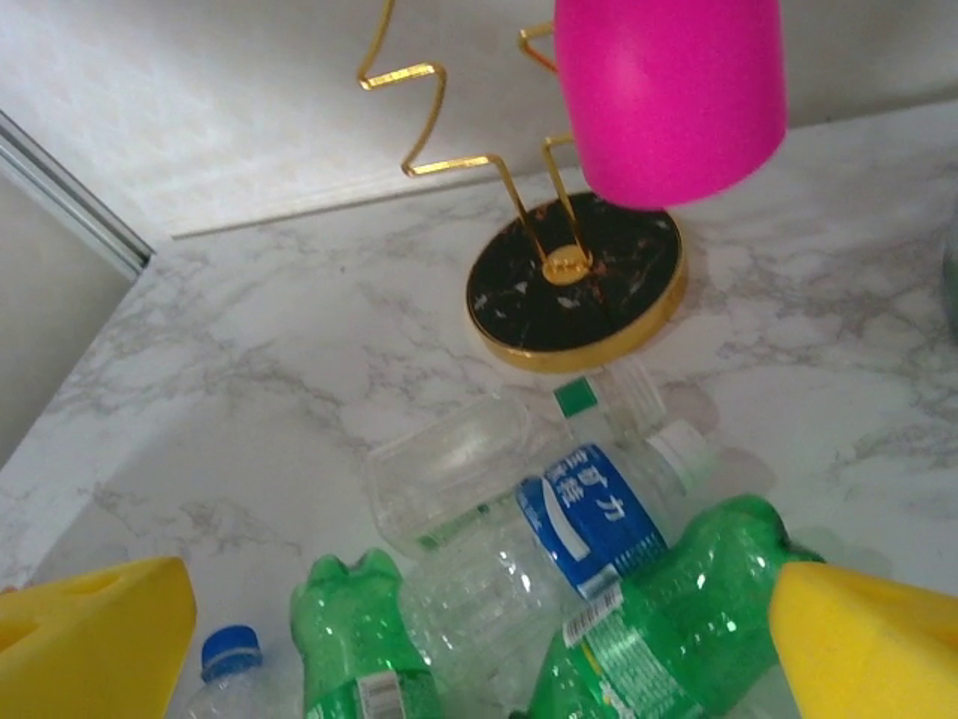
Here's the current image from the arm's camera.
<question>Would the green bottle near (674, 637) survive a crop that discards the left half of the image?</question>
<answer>yes</answer>
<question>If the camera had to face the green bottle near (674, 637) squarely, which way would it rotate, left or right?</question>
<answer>right</answer>
